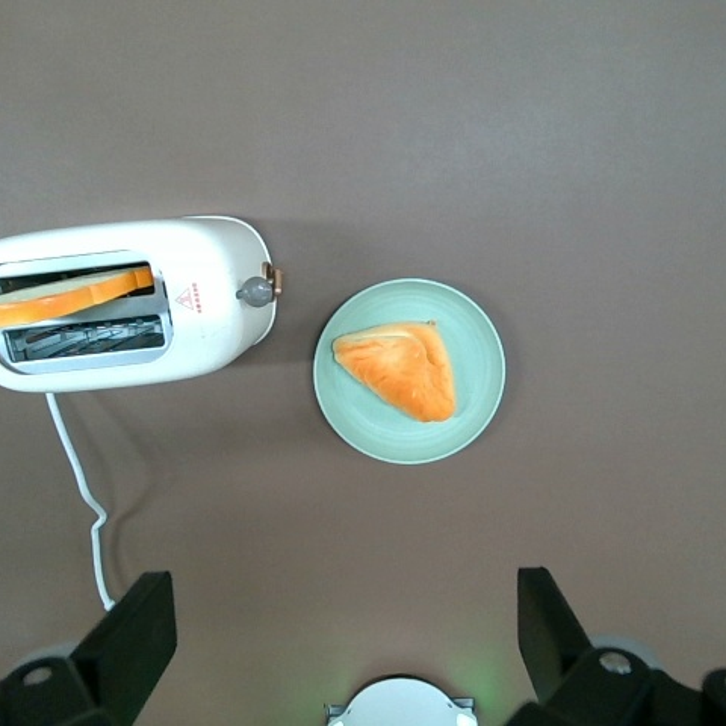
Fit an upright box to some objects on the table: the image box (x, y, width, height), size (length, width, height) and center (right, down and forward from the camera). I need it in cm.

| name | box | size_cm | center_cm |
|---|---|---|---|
| light green plate | [313, 278, 192, 186] | [19.7, 19.5, 1.7] | [4.9, 1.0, 62.1] |

